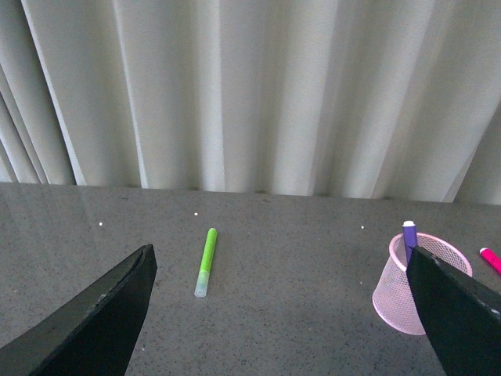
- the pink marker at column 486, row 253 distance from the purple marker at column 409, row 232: 24.3 cm
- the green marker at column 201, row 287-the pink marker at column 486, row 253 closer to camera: The green marker
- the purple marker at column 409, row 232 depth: 38.2 cm
